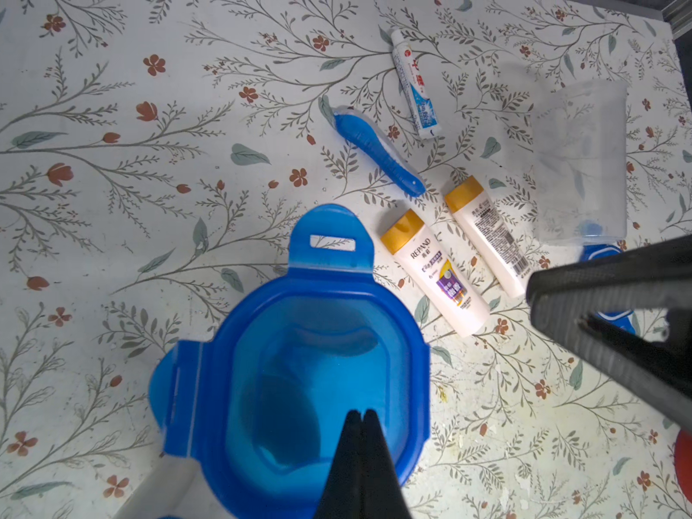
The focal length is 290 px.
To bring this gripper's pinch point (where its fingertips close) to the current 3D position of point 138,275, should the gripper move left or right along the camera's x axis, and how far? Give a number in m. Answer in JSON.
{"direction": "left", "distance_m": 0.158}

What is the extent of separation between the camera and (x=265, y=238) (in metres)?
0.247

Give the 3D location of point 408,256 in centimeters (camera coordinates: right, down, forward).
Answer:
(5.5, -0.2, 25.4)

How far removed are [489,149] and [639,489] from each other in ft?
1.265

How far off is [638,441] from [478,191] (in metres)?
0.324

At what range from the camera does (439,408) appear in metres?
0.263

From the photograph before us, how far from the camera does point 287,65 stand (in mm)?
273

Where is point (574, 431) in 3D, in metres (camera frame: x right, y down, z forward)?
(0.240, 0.169, 0.294)

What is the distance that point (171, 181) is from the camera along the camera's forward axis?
23.6 centimetres

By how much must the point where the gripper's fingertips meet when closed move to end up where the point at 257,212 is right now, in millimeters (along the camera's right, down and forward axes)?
(-79, -87, 153)

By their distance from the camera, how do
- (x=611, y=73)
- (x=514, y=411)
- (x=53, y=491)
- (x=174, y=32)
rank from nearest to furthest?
(x=53, y=491)
(x=174, y=32)
(x=514, y=411)
(x=611, y=73)

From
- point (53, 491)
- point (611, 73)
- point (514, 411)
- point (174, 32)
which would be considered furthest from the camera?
point (611, 73)

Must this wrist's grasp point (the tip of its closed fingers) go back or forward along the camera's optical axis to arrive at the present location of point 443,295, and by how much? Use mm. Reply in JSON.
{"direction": "forward", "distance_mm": 158}

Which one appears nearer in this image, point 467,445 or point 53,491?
point 53,491

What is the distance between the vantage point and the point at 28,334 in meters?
0.202

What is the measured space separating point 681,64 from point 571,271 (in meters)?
0.686

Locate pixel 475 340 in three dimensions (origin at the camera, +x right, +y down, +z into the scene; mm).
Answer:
(128, 75, 281)

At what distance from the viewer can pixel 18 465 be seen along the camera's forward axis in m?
0.192

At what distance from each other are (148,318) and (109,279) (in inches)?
1.48

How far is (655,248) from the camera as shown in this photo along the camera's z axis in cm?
9.6

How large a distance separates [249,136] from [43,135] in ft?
0.464

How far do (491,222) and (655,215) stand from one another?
0.290 m

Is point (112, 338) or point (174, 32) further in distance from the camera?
point (174, 32)

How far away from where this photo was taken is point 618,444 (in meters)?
0.304

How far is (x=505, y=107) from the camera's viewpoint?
333mm

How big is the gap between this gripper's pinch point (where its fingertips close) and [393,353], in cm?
3.3

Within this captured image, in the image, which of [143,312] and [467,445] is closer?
[143,312]
